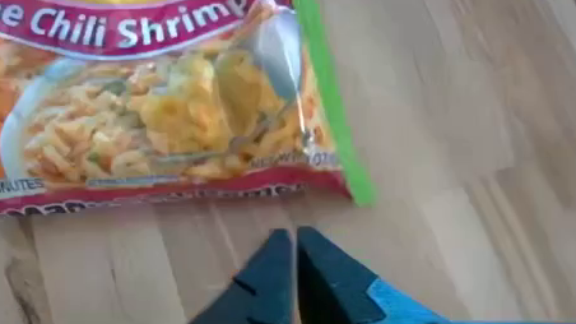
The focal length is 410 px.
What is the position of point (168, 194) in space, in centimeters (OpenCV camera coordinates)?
(-3.9, 1.1, 13.1)

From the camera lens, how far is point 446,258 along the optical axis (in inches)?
5.58

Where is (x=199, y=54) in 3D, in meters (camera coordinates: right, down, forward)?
(-0.026, -0.032, 0.121)

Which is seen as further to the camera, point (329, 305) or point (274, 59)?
point (274, 59)

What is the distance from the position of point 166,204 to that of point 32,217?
0.164ft

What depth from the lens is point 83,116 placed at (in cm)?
11.6

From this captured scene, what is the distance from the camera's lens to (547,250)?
5.63 inches

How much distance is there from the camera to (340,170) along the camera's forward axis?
0.14m

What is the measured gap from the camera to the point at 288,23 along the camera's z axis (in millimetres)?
125

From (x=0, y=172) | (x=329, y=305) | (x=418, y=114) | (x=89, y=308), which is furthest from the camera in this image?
(x=418, y=114)

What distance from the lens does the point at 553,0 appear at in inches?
6.63

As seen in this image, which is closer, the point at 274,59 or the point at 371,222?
the point at 274,59

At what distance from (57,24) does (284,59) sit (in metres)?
0.07

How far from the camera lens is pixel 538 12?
16.7cm

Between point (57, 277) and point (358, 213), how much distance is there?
0.11 meters

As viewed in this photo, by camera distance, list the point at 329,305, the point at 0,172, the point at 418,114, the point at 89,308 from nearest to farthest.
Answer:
1. the point at 329,305
2. the point at 0,172
3. the point at 89,308
4. the point at 418,114

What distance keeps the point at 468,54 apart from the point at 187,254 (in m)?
0.13

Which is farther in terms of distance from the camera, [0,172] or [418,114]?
[418,114]

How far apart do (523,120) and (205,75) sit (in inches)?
4.50

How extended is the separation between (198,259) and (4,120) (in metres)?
0.07

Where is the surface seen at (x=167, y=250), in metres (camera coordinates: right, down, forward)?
(-0.042, 0.031, 0.141)

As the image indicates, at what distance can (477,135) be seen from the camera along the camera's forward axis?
153 millimetres

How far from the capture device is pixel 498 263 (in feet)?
0.47
